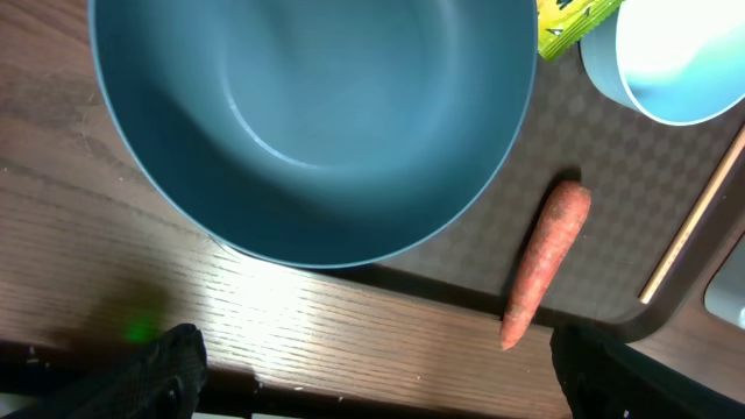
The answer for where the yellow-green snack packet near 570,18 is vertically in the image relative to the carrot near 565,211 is up.
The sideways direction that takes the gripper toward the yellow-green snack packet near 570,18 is right.
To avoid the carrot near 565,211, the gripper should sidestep left.
